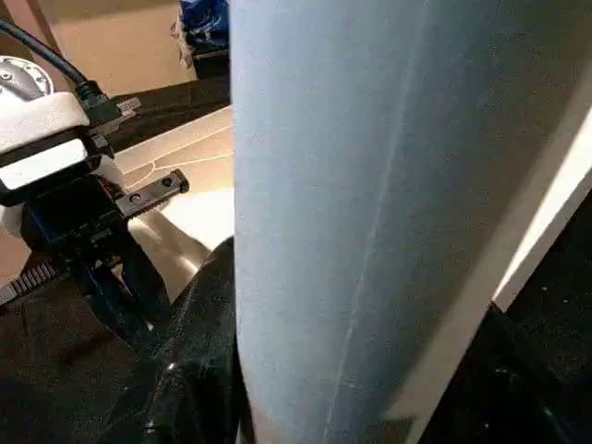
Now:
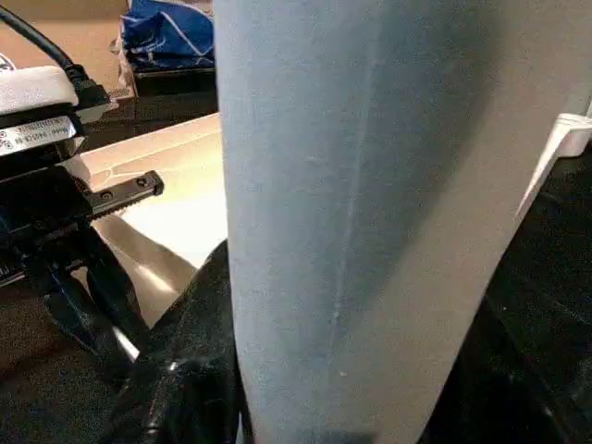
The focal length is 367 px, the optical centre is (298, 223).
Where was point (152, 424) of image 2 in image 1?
on the gripper
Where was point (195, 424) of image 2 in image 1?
on the gripper
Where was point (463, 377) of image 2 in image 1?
on the gripper
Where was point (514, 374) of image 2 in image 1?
on the gripper
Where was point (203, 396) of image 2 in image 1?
on the gripper
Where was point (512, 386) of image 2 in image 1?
on the gripper
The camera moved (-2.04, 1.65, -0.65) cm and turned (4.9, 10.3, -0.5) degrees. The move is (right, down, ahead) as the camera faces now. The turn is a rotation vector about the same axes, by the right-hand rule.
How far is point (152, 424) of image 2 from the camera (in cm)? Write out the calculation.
Match in image 1: it moves with the camera, so can't triangulate
Depth ≈ 5.4 cm
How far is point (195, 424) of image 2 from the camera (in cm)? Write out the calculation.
Match in image 1: it moves with the camera, so can't triangulate
Depth ≈ 6.2 cm
